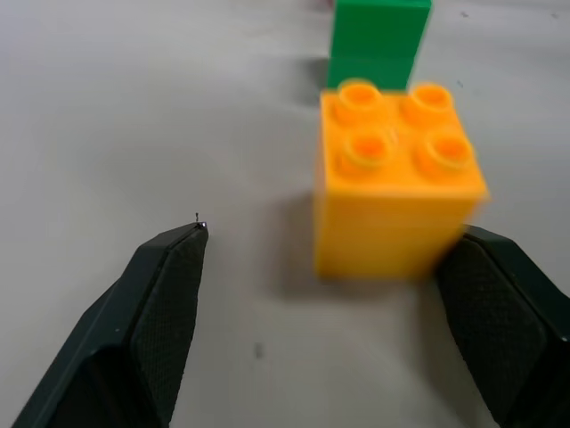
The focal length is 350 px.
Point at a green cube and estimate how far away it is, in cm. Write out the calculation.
Pixel: (372, 28)
Endpoints: (333, 29), (423, 29)
Apparent size = 423 - 333 = 90 px
Actual size ~ 3.0 cm
Depth = focal length * actual size / apparent size = 350 * 3.0 / 90 = 11.7 cm
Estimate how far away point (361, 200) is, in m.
0.07
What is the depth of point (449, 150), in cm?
7.7
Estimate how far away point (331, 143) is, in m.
0.08
